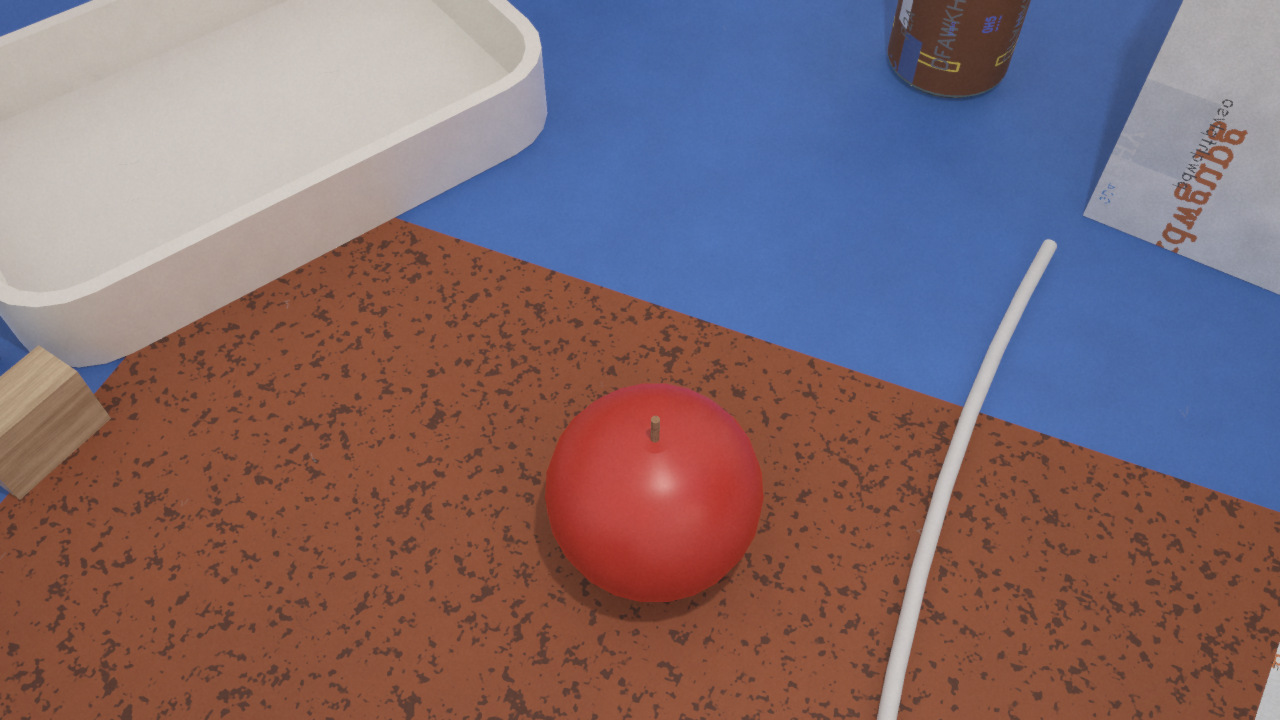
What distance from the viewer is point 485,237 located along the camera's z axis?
0.440 metres

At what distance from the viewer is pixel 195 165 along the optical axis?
45.8 centimetres

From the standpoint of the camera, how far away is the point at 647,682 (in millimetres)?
335

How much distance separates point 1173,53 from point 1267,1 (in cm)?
3.4

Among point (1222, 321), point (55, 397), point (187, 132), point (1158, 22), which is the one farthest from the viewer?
point (1158, 22)

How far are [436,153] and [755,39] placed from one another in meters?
0.166

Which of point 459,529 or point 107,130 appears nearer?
point 459,529

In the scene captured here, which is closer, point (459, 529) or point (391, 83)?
point (459, 529)

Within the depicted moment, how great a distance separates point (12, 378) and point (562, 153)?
22.2 cm

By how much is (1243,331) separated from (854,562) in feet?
0.593

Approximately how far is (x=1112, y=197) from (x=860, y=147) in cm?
10.1

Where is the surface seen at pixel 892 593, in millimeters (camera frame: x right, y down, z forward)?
(80, 74, 351)

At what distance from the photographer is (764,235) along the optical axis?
441 mm

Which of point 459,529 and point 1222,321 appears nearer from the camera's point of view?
point 459,529

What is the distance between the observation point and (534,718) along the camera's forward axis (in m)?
0.328

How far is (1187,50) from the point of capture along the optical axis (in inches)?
14.73

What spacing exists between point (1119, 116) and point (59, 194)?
0.443m

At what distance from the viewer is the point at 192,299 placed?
16.02 inches

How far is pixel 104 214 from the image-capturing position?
44.2 cm

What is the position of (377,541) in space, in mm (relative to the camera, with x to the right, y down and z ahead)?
(-85, 59, 362)

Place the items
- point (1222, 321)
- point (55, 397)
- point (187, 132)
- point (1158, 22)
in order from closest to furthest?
point (55, 397), point (1222, 321), point (187, 132), point (1158, 22)

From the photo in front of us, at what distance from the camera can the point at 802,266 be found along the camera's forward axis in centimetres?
43.1

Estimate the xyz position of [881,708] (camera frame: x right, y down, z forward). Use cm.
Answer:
(7.1, 10.2, 32.6)
